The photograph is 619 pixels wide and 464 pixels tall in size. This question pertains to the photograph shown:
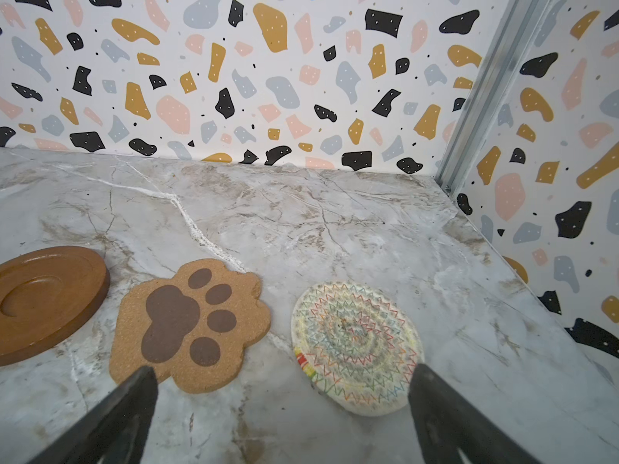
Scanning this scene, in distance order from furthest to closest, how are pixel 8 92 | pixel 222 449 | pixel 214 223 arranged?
pixel 8 92
pixel 214 223
pixel 222 449

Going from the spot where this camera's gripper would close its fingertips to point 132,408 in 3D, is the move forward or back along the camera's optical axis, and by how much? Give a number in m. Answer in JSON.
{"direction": "back", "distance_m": 0.020}

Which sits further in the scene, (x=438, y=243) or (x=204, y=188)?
(x=204, y=188)

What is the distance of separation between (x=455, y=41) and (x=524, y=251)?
0.301m

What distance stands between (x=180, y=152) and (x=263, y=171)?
17.5 centimetres

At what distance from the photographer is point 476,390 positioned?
0.206 metres

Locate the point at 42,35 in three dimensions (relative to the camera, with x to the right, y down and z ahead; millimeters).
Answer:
(-401, -277, 349)

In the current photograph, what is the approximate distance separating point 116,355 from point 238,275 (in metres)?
0.110

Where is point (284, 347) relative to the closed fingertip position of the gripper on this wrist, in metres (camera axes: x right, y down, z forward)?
(-0.010, 0.037, 0.115)

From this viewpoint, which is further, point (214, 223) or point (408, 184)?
point (408, 184)

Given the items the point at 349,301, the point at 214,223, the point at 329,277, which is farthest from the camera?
the point at 214,223

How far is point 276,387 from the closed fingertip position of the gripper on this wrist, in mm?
106

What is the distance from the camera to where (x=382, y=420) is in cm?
18.1

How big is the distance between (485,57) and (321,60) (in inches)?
9.77

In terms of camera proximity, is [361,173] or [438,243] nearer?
[438,243]

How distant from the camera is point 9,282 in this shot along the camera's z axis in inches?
7.98

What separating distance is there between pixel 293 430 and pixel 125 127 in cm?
50.8

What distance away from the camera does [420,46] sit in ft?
1.345

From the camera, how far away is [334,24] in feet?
1.257

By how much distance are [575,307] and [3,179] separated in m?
0.734

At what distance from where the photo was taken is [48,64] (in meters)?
0.370

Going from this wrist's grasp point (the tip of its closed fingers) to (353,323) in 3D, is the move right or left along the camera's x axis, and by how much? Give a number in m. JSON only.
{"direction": "right", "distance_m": 0.047}

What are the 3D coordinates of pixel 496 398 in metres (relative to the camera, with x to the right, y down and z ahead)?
(0.133, 0.113, 0.203)

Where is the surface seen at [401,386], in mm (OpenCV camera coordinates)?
(64, 103, 193)

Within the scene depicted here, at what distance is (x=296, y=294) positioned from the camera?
0.250 m

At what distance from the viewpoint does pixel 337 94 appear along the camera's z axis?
43.6 centimetres

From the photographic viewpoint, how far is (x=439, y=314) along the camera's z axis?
255 mm
